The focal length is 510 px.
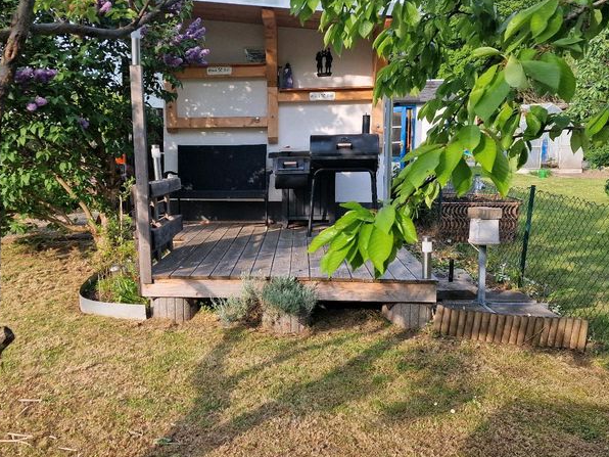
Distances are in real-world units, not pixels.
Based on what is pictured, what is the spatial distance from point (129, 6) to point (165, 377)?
3.56 meters

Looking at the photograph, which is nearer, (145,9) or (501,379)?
(145,9)

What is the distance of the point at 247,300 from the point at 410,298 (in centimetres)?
135

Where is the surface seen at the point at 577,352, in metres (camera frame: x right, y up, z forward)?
(2.01, -0.92, 4.07)

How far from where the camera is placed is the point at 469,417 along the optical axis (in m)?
3.06

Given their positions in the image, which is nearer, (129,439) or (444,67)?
(444,67)

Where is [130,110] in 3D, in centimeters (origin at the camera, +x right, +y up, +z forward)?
(-199, 134, 563)

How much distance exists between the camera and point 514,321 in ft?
13.6

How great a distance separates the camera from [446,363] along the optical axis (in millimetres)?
3763

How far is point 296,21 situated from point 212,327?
4.48 metres

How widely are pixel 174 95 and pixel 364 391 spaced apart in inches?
171

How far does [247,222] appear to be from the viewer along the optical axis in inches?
284

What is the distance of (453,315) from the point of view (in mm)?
4261

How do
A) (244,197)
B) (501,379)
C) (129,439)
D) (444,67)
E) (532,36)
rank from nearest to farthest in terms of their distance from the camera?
(532,36)
(444,67)
(129,439)
(501,379)
(244,197)

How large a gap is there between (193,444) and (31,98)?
3823mm

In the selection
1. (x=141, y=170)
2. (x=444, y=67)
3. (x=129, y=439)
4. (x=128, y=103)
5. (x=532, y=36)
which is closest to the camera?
(x=532, y=36)

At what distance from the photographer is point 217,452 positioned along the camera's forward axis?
261 cm

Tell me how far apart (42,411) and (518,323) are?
345 cm

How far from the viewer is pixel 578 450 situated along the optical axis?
9.21ft

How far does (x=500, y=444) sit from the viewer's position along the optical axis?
2.82 m

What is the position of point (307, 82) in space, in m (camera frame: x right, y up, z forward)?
(0.01, 2.09, 7.34)

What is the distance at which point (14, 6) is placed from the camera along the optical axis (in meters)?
4.74

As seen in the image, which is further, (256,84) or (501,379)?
(256,84)
